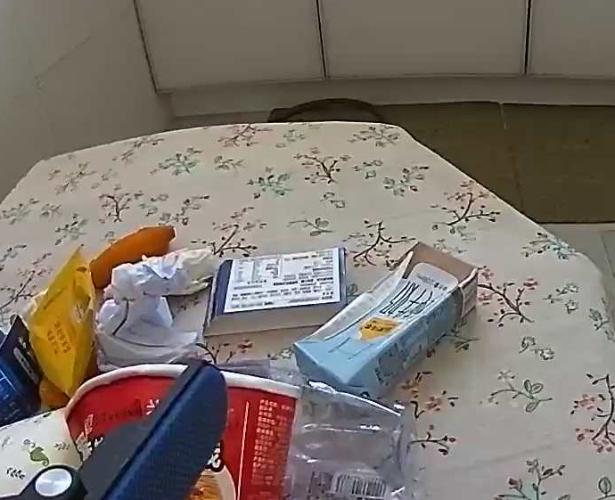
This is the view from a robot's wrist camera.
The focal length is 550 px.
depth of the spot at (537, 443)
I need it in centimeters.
~27.3 centimeters.
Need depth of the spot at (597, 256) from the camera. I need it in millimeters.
~711 millimeters.
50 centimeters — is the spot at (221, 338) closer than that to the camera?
Yep.
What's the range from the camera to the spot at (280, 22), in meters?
~1.022 meters.
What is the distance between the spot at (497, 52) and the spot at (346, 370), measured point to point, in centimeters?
~87.7 centimeters.
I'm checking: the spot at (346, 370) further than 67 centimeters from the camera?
Nope.
